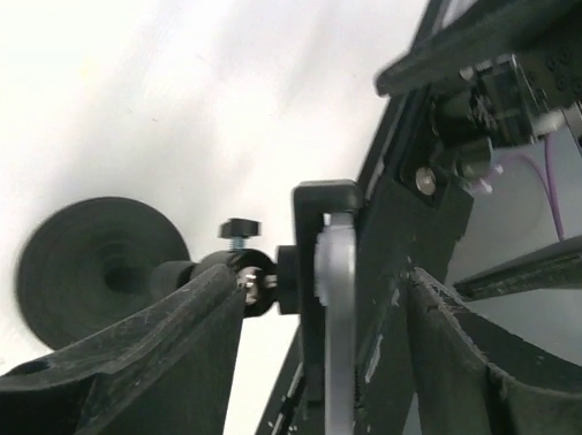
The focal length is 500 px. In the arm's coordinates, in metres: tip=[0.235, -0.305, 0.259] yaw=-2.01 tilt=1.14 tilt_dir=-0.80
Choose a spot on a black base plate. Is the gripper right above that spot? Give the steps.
Black base plate: at (95, 251)
Spot straight below the gripper: (321, 274)
Gap right in the image ≈ -0.019 m
Gap up in the image ≈ 0.019 m
Image right, in the arm's axes = (cos(yaw), sin(yaw)) = (cos(-2.01), sin(-2.01)) = (-0.425, -0.905)
Image up, in the arm's axes = (-sin(yaw), cos(yaw)) = (0.905, -0.425)
Move = gap right × image right + gap up × image up = -0.019 × (-0.425, -0.905) + 0.019 × (0.905, -0.425) = (0.025, 0.009) m
Target = tip + move = (0.235, -0.305) + (0.025, 0.009) = (0.260, -0.296) m
Length of the move = √(0.025² + 0.009²) = 0.027 m
Lined up (within 0.02 m)? 0.027 ≥ 0.02, so no
